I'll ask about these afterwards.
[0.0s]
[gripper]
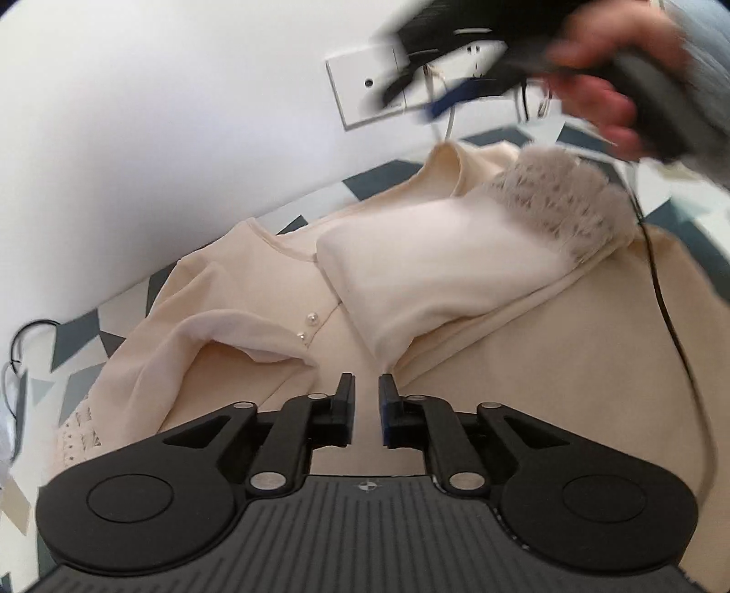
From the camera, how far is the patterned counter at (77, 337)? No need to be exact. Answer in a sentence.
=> Along the camera's viewing axis, the patterned counter at (77, 337) is 29 cm out.
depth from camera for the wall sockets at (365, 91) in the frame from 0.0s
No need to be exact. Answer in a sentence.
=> The wall sockets at (365, 91) in the frame from 0.0s sits 37 cm from the camera.
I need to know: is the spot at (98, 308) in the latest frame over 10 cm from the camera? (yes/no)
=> Yes
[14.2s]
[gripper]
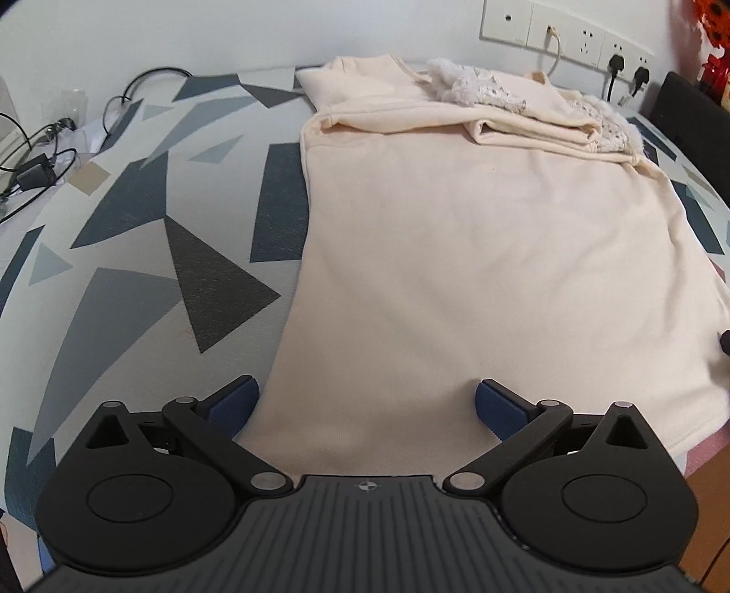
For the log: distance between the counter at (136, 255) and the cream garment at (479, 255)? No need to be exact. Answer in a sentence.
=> The distance from the counter at (136, 255) to the cream garment at (479, 255) is 24 cm.
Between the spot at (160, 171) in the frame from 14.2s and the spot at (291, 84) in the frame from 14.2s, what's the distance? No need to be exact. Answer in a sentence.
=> The vector from the spot at (160, 171) in the frame from 14.2s to the spot at (291, 84) in the frame from 14.2s has a length of 22 cm.
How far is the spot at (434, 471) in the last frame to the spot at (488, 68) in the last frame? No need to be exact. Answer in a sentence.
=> The real-world distance between the spot at (434, 471) in the last frame and the spot at (488, 68) in the last frame is approximately 59 cm.
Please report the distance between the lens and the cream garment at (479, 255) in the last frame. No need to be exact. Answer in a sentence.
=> From the lens, the cream garment at (479, 255) in the last frame is about 20 cm away.
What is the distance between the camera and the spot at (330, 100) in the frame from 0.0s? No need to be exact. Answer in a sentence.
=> Seen from the camera, the spot at (330, 100) in the frame from 0.0s lies at a depth of 37 cm.
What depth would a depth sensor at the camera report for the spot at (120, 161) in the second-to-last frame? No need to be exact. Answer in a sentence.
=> The z-distance from the camera to the spot at (120, 161) in the second-to-last frame is 30 cm.
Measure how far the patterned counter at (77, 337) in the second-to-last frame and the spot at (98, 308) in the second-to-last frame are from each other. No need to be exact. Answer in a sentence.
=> The real-world distance between the patterned counter at (77, 337) in the second-to-last frame and the spot at (98, 308) in the second-to-last frame is approximately 5 cm.
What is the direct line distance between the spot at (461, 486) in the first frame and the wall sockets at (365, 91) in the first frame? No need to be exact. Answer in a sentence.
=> The spot at (461, 486) in the first frame and the wall sockets at (365, 91) in the first frame sit about 44 cm from each other.
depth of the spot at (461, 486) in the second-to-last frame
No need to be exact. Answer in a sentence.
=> The distance from the camera to the spot at (461, 486) in the second-to-last frame is 6 cm.
